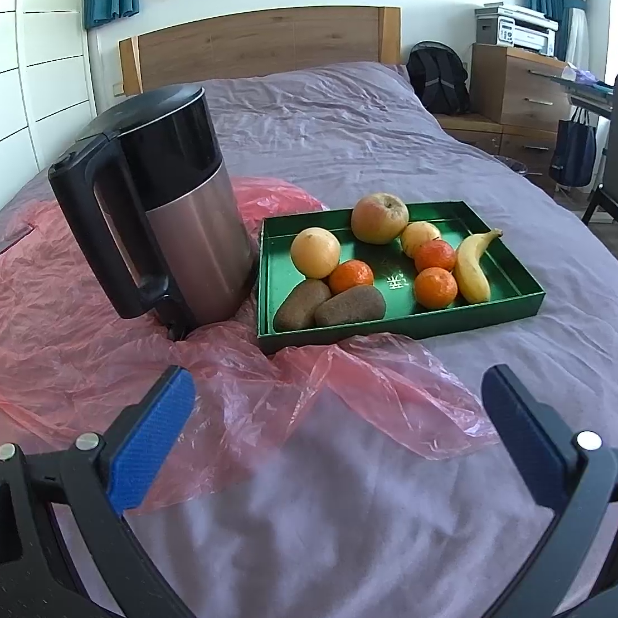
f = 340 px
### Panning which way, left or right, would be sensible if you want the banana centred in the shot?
right

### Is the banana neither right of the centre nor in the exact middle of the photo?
no

